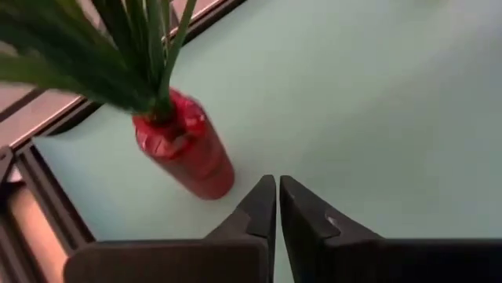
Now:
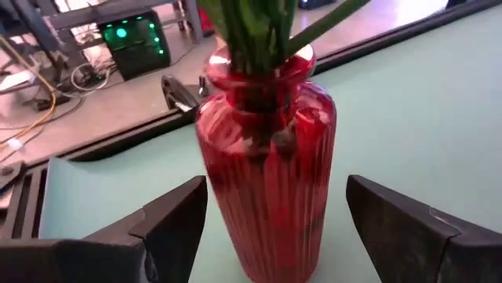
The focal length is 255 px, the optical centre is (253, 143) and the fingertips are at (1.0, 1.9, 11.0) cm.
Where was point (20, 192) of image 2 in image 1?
[26, 169]
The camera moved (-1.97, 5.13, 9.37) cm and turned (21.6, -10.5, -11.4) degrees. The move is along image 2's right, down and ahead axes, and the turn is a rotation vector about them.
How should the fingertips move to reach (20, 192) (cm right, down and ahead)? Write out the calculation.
In image 1: (26, 169)
Lens distortion: small
With the camera's turn undone = (26, 169) rotated by (-21.6, 10.5, 11.4) degrees = (76, 223)
Shift in x = 76 − 20 = 56 px
Pixels from centre = 76 − 253 = -177 px
Depth = (focal length × move right − pixels from centre × move ahead) ÷ shift = (255 × (-1.97) − (-177) × 9.37) ÷ 56 = (-502.35 − (-1658.49)) ÷ 56 = 1156.14 ÷ 56 = 20.6 cm
Right of the camera ≈ -19.1 cm
Down from the camera ≈ 4.0 cm
Offset = (right, down, depth) − fingertips = (-19.1, 4.0, 20.6) − (1.0, 1.9, 11.0) = (-20.1, 2.1, 9.6) cm
Would closing now pinch that exact spot? no
